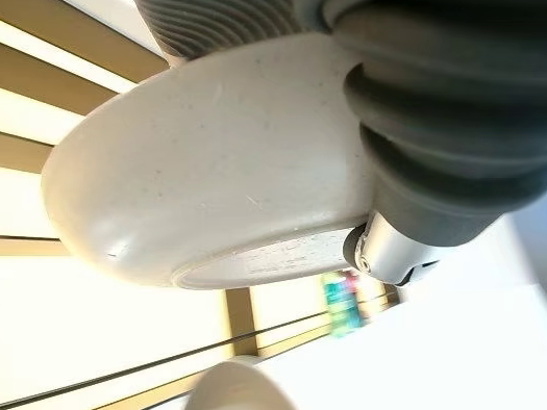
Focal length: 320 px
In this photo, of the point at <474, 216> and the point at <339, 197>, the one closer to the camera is the point at <474, 216>.
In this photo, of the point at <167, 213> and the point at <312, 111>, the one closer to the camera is the point at <312, 111>.
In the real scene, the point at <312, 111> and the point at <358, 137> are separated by 1.5 centimetres, point to point.
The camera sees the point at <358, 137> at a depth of 9.0 centimetres.
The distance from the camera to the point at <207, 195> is 10.4 centimetres.
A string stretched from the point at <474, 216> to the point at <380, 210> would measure 2.4 centimetres.
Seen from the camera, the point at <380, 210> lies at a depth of 9.7 centimetres.
